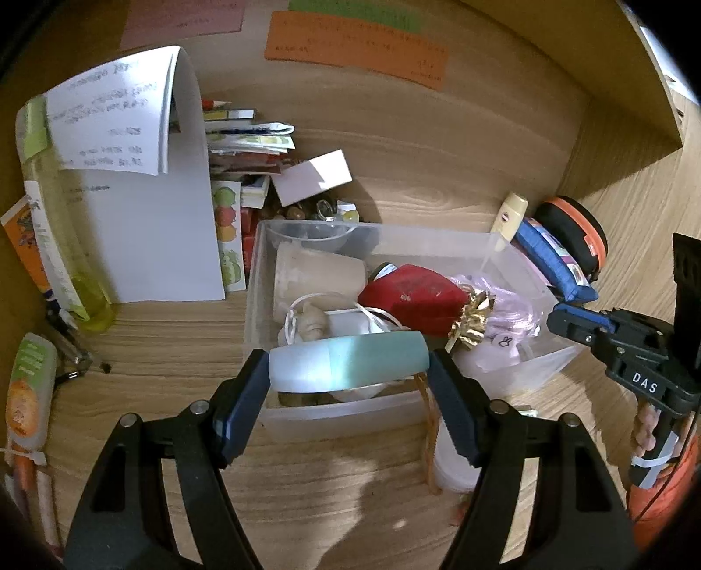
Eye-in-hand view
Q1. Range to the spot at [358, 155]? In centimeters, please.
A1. The distance between the lens and the spot at [358, 155] is 29.6 cm.

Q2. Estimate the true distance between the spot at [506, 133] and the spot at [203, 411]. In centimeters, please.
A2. Measured in 3D, the distance from the spot at [506, 133] to the spot at [203, 411] is 44.4 cm.

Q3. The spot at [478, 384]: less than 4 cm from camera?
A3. no

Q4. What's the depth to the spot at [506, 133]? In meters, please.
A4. The spot at [506, 133] sits 0.302 m from the camera.

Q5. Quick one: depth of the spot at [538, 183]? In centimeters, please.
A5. The depth of the spot at [538, 183] is 37.2 cm.

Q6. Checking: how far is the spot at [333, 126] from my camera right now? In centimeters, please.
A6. From the lens, the spot at [333, 126] is about 26.5 cm away.

